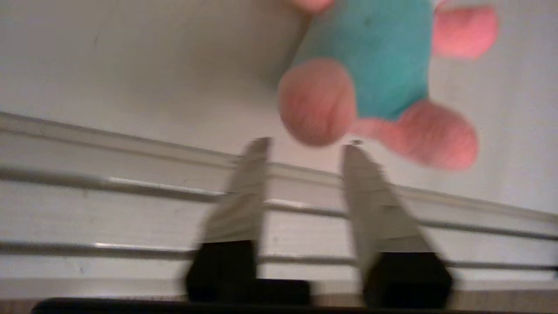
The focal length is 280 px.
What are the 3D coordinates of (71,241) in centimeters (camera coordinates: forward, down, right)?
(18.9, 5.5, -13.9)

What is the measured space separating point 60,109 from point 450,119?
244 millimetres

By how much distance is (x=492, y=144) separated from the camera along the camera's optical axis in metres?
0.338

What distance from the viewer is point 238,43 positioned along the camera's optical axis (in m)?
0.216

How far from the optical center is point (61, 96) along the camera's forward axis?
177mm

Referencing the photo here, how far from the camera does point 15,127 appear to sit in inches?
6.76

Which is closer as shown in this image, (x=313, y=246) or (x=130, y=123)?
(x=130, y=123)

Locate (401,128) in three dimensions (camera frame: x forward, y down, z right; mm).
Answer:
(187, -21, 81)

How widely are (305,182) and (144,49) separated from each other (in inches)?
6.28

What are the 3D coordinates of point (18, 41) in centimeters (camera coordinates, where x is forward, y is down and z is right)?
(16.5, -7.0, -15.2)

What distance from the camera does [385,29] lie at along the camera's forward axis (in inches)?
7.06

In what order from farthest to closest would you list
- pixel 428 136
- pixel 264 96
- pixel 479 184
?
pixel 479 184, pixel 264 96, pixel 428 136

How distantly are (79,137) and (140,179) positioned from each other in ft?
0.151

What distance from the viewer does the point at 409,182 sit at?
0.294 meters

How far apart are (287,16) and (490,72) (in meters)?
0.262

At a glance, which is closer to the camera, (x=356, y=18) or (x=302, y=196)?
(x=356, y=18)

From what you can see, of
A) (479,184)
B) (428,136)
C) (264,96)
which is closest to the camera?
(428,136)

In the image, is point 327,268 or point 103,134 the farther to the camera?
point 327,268

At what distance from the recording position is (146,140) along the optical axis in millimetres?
200

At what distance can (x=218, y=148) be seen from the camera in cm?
21.9

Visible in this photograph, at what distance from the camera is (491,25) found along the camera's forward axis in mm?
193

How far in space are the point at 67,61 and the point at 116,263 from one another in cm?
13.7

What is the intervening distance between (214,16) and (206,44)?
0.022 m
